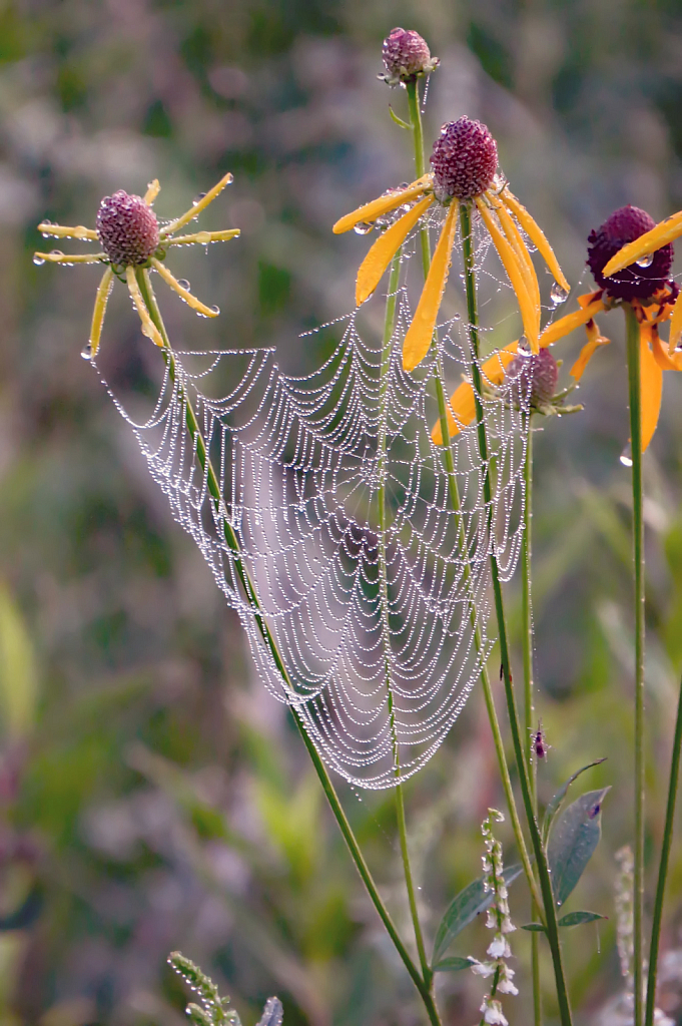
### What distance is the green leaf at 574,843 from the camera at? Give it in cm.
36 cm

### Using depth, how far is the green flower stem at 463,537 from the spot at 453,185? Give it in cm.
9 cm

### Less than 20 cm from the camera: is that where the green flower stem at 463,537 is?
no

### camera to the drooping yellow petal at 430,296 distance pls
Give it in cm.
35 cm

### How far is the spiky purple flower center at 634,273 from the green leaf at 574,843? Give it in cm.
16 cm

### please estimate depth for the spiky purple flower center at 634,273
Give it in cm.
38 cm

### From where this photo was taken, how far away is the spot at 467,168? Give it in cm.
36 cm

